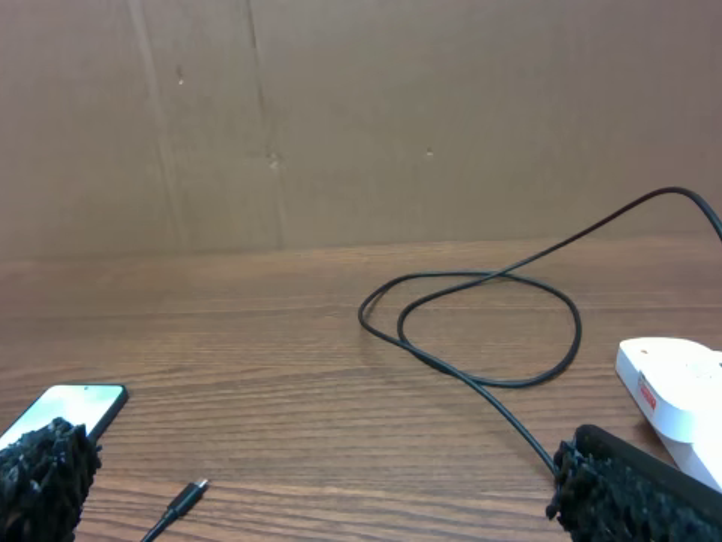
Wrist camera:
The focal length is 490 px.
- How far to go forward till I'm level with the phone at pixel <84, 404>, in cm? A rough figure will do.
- Around 24 cm forward.
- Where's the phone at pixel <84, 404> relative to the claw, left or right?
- Should be left.
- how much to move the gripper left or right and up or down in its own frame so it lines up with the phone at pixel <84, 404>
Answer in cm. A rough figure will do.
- You'd move 20 cm left and 19 cm down.
